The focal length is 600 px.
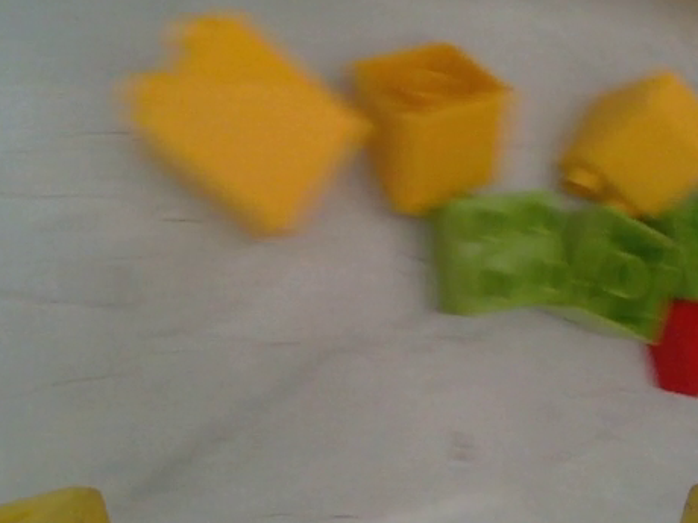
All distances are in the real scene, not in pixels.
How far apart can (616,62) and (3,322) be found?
195 mm

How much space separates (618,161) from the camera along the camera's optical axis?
0.563 feet

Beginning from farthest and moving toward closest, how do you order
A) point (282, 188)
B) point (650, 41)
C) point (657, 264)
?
1. point (650, 41)
2. point (657, 264)
3. point (282, 188)

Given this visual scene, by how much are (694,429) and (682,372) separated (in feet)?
0.115

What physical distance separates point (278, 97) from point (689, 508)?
0.353 ft

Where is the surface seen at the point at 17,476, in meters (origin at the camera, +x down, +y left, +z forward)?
(0.050, 0.077, 0.139)

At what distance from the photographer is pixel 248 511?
6.11 inches

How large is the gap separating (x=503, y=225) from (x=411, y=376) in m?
0.050

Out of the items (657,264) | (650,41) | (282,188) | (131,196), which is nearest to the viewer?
(282,188)

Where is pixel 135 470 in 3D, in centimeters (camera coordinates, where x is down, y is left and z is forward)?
(5.2, 5.2, 14.7)

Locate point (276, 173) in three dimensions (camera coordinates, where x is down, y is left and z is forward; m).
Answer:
(-0.018, 0.015, 0.128)

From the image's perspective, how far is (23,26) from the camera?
5.64 inches

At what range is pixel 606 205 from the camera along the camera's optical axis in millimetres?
166

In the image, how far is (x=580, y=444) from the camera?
0.618 feet

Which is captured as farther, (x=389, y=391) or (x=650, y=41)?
(x=650, y=41)

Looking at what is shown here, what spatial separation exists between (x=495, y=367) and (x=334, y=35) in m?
0.107

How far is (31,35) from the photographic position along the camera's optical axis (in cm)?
14.4

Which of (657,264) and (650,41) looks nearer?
(657,264)

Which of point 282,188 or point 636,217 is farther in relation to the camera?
point 636,217

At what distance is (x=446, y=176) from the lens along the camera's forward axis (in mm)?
155

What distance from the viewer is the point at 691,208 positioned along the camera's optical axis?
177 mm

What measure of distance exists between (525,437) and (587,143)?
0.093 meters

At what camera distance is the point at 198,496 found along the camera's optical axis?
15.1cm
